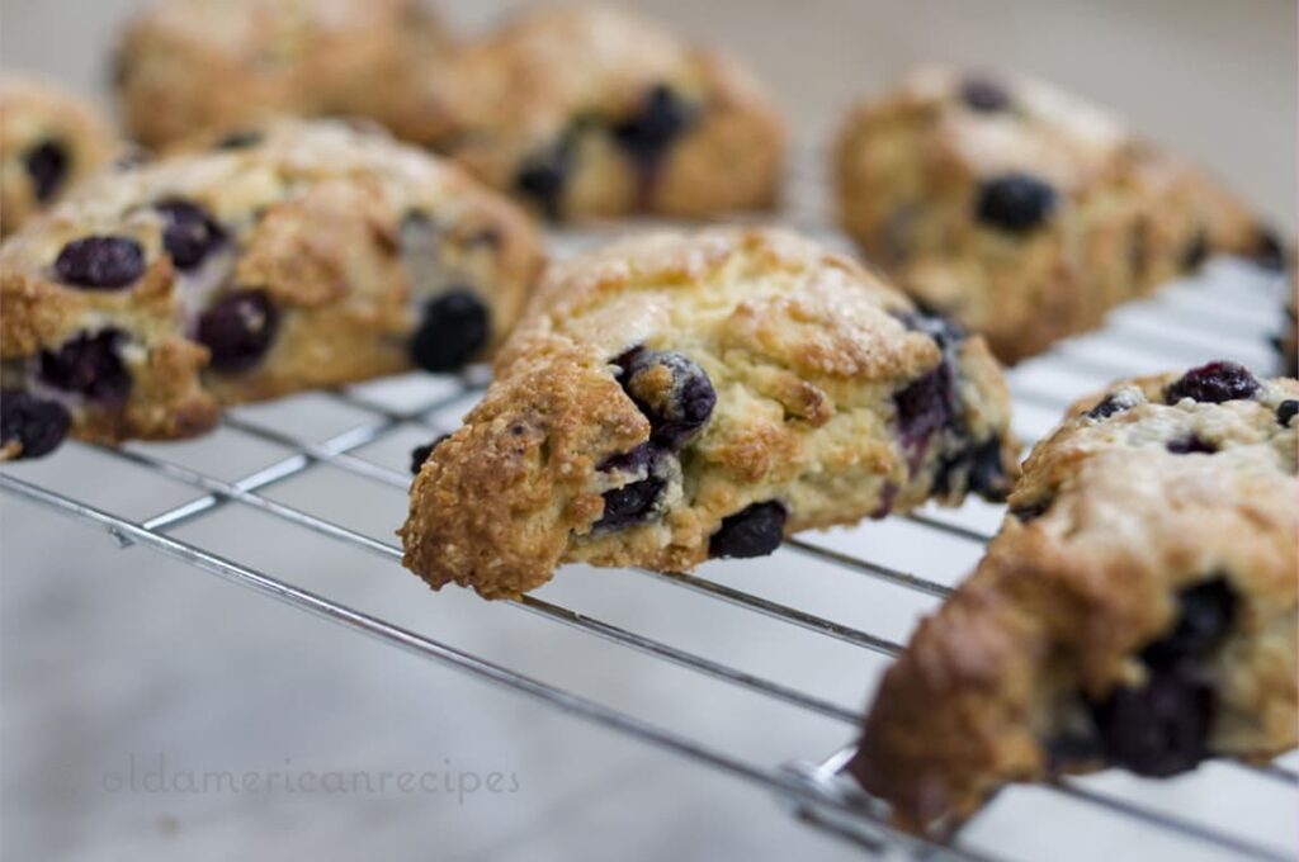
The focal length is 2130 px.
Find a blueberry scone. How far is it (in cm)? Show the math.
Location: (703, 416)
Endpoints: (417, 478), (988, 359)
Size in pixels = √((988 − 417)² + (478 − 359)²) = 583 px
True size ≈ 8.1 cm
Distance from the camera = focal length × true size ÷ size in pixels = 2130 × 8.1 ÷ 583 = 29.6 cm
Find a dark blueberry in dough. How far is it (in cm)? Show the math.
Location: (1157, 723)
Endpoints: (1103, 747), (1213, 699)
Size in pixels = √((1213 − 1103)² + (747 − 699)²) = 120 px
True size ≈ 1.4 cm
Distance from the camera = focal length × true size ÷ size in pixels = 2130 × 1.4 ÷ 120 = 24.9 cm
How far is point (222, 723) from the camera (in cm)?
36.2
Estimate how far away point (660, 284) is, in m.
0.32
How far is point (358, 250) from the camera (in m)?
0.35
